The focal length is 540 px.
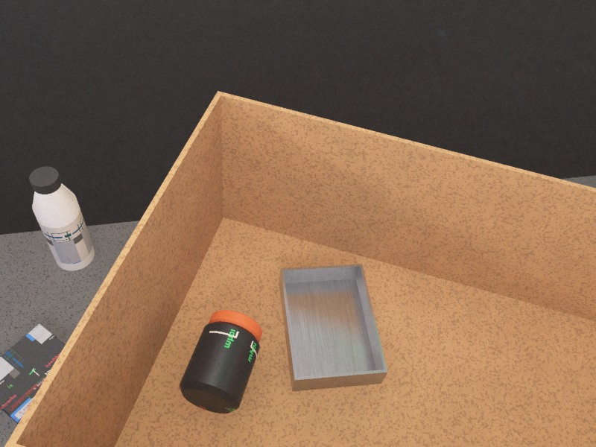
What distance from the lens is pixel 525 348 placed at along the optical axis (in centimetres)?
68.8

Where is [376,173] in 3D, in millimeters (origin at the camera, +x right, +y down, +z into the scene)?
(91, -58, 626)

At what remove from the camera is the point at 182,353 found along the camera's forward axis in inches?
25.20

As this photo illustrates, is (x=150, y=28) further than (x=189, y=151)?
Yes

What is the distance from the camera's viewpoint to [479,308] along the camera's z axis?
2.354 ft

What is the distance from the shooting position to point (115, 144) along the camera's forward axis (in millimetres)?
966

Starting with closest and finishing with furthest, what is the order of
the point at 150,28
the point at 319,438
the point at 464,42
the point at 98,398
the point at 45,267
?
the point at 98,398 < the point at 319,438 < the point at 45,267 < the point at 150,28 < the point at 464,42

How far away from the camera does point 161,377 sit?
62.0 centimetres

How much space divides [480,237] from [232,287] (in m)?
0.316

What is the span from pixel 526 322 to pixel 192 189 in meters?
0.462

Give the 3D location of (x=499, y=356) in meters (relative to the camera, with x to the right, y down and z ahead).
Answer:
(0.251, 0.166, 0.677)

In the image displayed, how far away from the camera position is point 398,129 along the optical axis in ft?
3.558

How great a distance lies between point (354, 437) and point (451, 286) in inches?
9.85

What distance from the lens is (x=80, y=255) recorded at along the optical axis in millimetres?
682

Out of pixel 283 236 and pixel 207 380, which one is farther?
pixel 283 236

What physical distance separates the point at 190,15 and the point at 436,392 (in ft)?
2.042

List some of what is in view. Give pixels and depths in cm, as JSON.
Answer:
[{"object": "tray", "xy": [330, 328], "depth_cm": 67.6}, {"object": "bottle", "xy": [60, 220], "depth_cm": 62.0}, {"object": "box", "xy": [26, 369], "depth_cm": 58.4}, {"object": "jar", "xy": [222, 362], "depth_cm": 56.7}]

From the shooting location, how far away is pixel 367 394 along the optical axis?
2.069 feet
